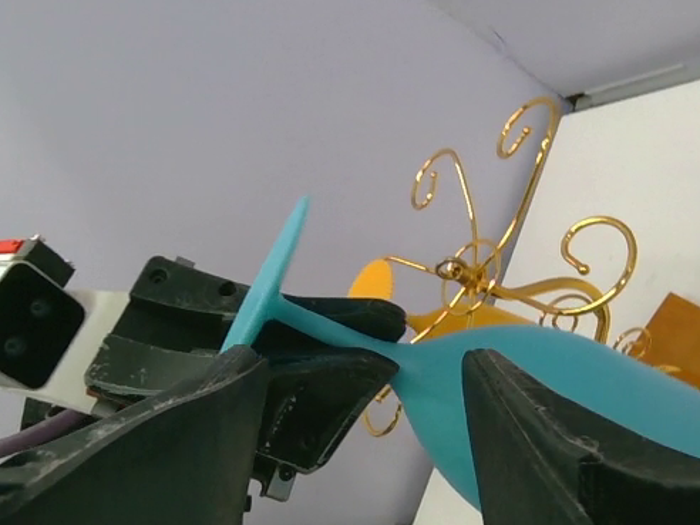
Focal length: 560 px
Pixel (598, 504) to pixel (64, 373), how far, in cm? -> 22.8 cm
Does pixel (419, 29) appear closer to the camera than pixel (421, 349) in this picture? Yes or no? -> no
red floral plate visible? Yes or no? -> no
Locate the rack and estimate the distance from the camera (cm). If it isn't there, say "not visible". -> (485, 286), 37.3 cm
